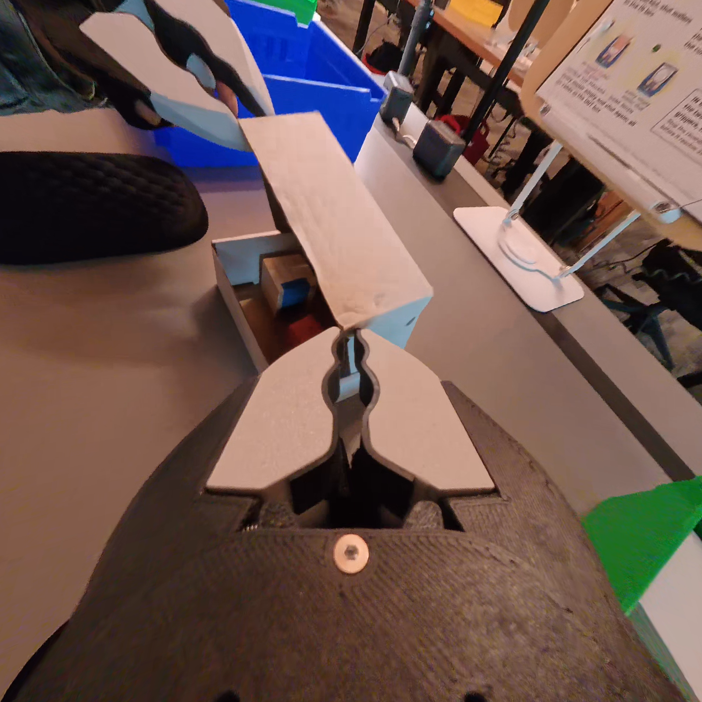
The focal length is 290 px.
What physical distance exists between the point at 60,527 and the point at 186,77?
0.872 ft

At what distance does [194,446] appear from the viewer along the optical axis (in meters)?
0.073

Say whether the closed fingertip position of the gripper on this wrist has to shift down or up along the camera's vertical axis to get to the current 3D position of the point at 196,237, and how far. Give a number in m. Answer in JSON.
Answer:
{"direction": "up", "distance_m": 0.107}

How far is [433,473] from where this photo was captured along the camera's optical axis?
0.067m

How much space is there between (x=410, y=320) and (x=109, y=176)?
1.070ft

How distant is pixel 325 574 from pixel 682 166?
498 millimetres

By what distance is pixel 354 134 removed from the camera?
16.88 inches

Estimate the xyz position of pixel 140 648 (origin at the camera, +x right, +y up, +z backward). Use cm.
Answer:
(-2.9, -4.0, -4.0)

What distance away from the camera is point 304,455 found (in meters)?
0.071

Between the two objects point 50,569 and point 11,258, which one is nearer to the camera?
point 50,569

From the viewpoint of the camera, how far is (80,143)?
1.048 ft

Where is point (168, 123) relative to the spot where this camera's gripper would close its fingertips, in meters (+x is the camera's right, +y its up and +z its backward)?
(-0.124, 0.146, -0.055)

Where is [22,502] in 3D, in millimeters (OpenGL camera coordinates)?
(-189, -87, -169)

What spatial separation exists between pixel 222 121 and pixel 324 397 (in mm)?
185

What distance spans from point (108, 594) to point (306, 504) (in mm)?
38

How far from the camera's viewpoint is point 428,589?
0.150ft

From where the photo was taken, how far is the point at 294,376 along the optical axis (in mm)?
96

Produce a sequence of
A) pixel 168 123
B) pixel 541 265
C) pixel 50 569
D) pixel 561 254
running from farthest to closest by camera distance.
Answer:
pixel 561 254, pixel 541 265, pixel 168 123, pixel 50 569

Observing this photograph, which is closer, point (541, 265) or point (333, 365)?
point (333, 365)

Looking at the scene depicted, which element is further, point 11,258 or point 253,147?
point 11,258

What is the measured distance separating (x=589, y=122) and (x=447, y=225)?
0.639ft

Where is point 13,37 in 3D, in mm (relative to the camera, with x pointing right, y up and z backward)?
(-221, 206, -193)

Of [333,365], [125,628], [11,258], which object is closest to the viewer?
[125,628]

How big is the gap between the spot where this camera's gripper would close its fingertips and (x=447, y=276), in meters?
0.310

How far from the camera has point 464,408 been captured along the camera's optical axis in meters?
0.085

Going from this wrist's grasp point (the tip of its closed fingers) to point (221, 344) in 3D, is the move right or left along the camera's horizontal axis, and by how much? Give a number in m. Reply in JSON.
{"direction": "left", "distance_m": 0.112}

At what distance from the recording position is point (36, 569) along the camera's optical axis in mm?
158
